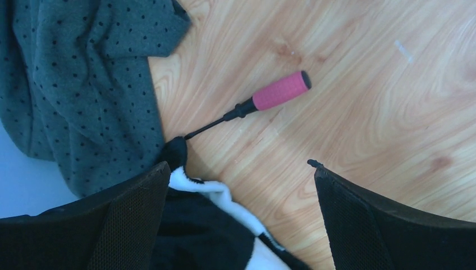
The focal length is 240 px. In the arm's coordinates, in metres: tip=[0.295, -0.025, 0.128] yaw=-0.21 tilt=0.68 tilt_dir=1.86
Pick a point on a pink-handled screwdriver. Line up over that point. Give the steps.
Pink-handled screwdriver: at (293, 85)
Where the gripper would land: (283, 125)
Offset right in the image ≈ 0.011 m
Offset up in the image ≈ 0.043 m
Image right, in the arm's axes = (cos(yaw), sin(yaw)) = (cos(-0.21), sin(-0.21)) = (0.978, -0.208)
Image up, in the arm's axes = (-sin(yaw), cos(yaw)) = (0.208, 0.978)
Move = offset right × image right + offset up × image up = 0.011 × (0.978, -0.208) + 0.043 × (0.208, 0.978) = (0.020, 0.040) m
Target = tip + move = (0.295, -0.025) + (0.020, 0.040) = (0.315, 0.015) m
Distance to move = √(0.020² + 0.040²) = 0.045 m
Lined up already (within 0.02 m)? 0.045 ≥ 0.02, so no
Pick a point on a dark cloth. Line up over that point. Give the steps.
Dark cloth: at (79, 117)
Where the gripper would land: (283, 125)
Offset right in the image ≈ -0.223 m
Offset up in the image ≈ 0.000 m
Image right, in the arm's axes = (cos(yaw), sin(yaw)) = (cos(-0.21), sin(-0.21)) = (0.978, -0.208)
Image up, in the arm's axes = (-sin(yaw), cos(yaw)) = (0.208, 0.978)
Move = offset right × image right + offset up × image up = -0.223 × (0.978, -0.208) + 0.000 × (0.208, 0.978) = (-0.218, 0.046) m
Target = tip + move = (0.295, -0.025) + (-0.218, 0.046) = (0.077, 0.021) m
Distance to move = √((-0.218)² + 0.046²) = 0.223 m
Lined up already (within 0.02 m)? 0.223 ≥ 0.02, so no
